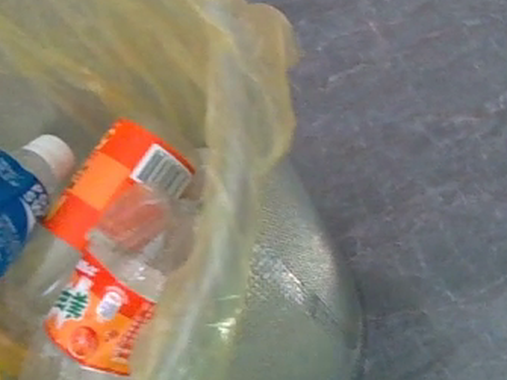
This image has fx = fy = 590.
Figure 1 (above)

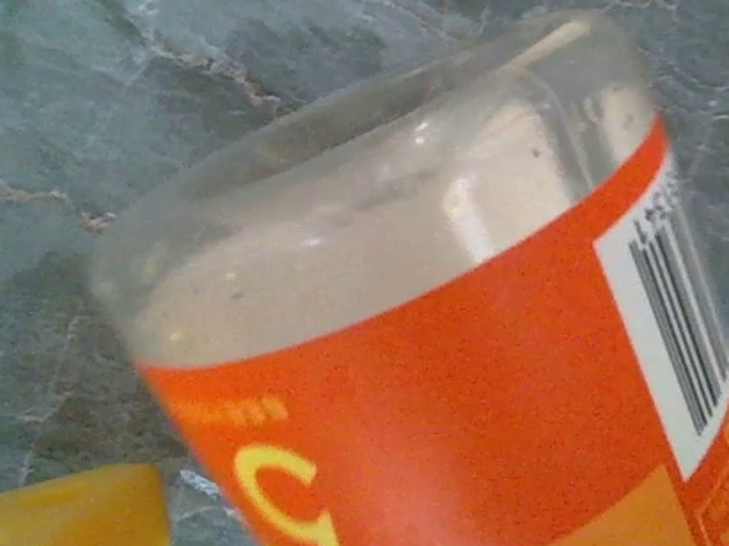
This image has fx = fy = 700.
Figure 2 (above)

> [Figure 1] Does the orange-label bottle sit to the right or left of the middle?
left
